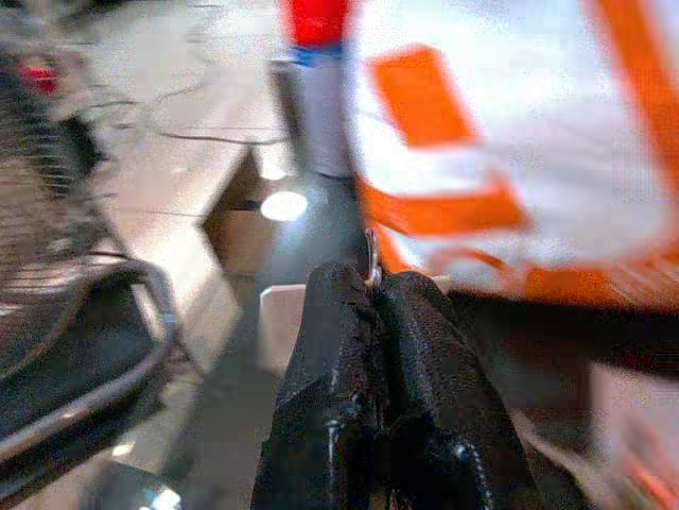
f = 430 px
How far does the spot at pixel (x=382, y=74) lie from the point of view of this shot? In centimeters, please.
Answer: 23.3 cm
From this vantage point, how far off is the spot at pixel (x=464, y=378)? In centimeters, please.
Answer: 6.2 cm
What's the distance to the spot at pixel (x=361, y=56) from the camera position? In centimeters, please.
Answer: 24.2 cm
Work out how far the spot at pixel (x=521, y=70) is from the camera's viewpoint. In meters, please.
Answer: 0.188 m
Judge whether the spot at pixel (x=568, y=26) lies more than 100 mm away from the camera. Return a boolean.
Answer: true
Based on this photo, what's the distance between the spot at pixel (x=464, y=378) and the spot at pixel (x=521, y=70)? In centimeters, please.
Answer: 17.1 cm
